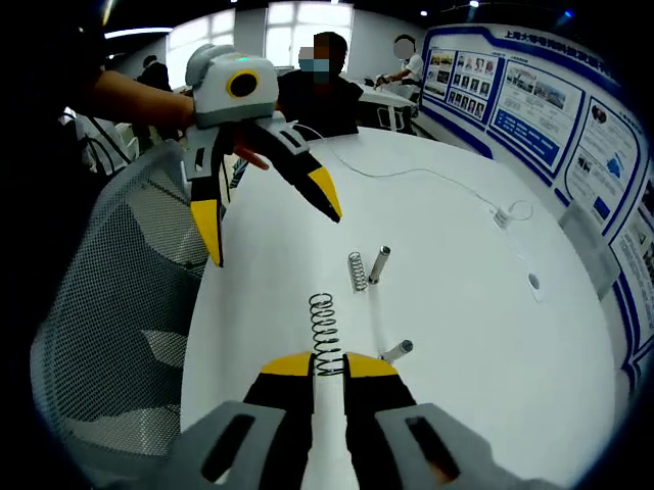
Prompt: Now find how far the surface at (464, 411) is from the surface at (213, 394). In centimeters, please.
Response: The distance is about 27.3 cm.

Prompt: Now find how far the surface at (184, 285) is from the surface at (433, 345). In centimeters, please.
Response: The distance is about 36.5 cm.

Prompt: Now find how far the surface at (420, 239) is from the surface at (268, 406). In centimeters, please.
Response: The distance is about 32.8 cm.

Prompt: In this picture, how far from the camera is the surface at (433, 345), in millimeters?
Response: The depth is 216 mm.

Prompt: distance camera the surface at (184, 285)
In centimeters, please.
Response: About 28.4 cm from the camera.

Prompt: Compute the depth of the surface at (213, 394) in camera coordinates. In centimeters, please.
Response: About 15.8 cm.

